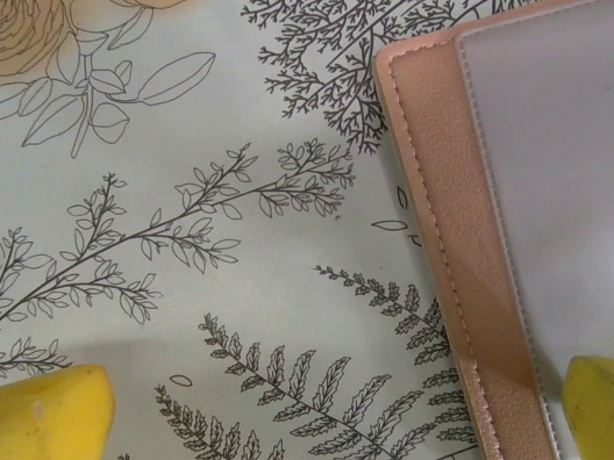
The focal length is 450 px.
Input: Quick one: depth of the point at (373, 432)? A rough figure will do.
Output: 4 in
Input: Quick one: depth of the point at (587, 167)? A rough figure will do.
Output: 4 in
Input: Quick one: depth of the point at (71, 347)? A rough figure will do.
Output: 4 in
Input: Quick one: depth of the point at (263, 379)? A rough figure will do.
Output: 4 in
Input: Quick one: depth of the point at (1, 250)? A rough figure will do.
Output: 4 in
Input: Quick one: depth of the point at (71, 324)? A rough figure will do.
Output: 4 in
